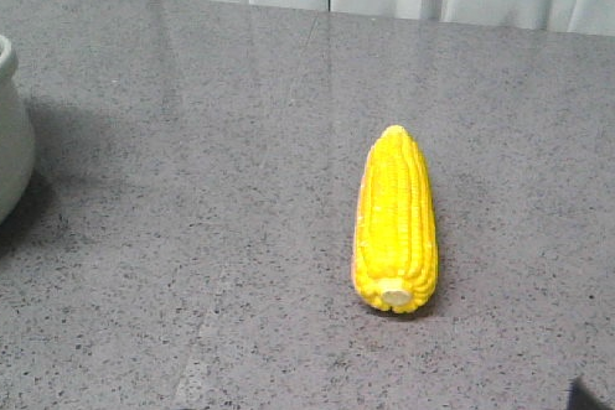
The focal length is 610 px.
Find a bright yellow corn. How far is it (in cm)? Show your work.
Location: (396, 255)
Opposite edges: (356, 219), (433, 219)
Size in the image = 433 - 356 = 77 px
Physical size: about 4.8 cm
Depth = focal length * physical size / size in the image = 610 * 4.8 / 77 = 38.0 cm
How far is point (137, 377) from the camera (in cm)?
32.9
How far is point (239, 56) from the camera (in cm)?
59.9
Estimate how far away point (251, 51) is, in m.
0.607
